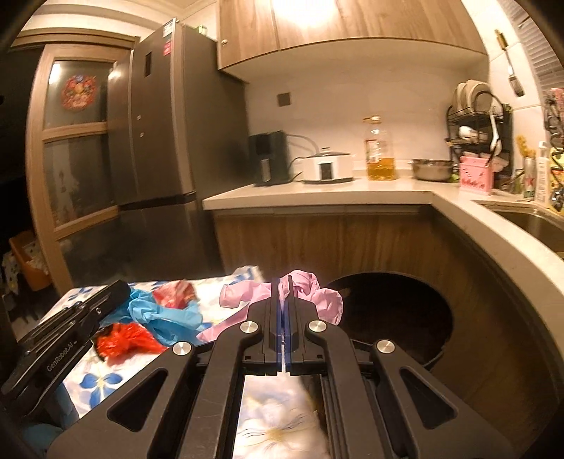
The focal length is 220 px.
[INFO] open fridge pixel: not in frame
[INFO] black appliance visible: Y
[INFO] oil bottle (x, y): (379, 152)
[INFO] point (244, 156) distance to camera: 133 cm
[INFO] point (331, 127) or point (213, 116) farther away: point (331, 127)
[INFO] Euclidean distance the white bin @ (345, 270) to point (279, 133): no white bin in this image
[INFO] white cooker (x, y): (328, 168)
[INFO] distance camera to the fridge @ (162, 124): 80 cm
